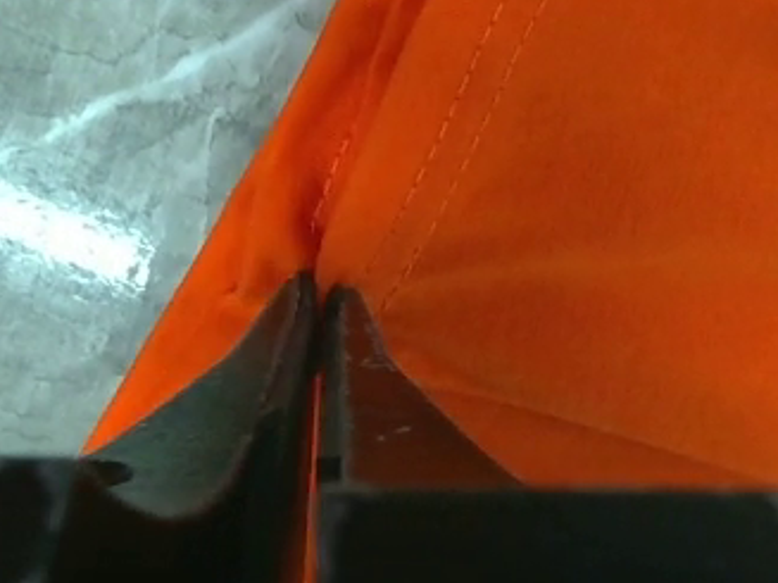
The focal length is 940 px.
Can you tell me the distance from the gripper's fingers to the orange cloth at pixel 693,189?
(a) 2.5 inches (b) 1.3 inches (c) 4.7 inches (d) 9.1 inches
=> (a) 2.5 inches
